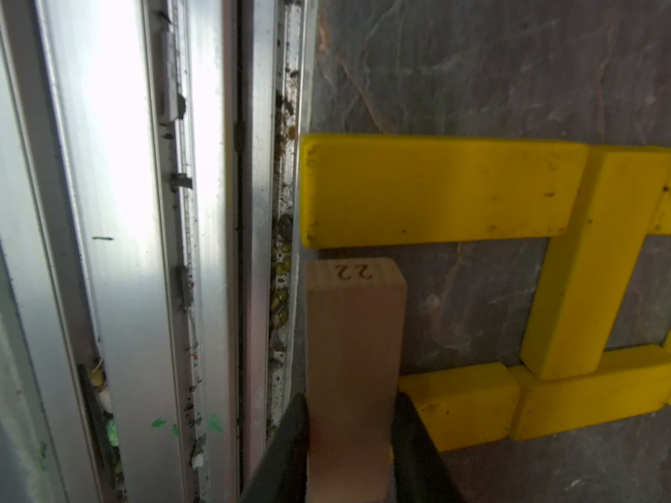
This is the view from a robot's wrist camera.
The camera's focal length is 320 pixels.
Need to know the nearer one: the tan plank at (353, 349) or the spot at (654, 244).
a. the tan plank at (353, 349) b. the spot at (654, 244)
a
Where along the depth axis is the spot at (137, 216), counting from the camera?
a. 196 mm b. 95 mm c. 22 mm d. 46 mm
b
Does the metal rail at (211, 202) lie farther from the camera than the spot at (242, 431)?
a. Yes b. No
b
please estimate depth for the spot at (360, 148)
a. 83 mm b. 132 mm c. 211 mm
a
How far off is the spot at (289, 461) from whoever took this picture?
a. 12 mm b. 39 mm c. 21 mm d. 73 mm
d
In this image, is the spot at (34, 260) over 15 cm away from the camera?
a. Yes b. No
b
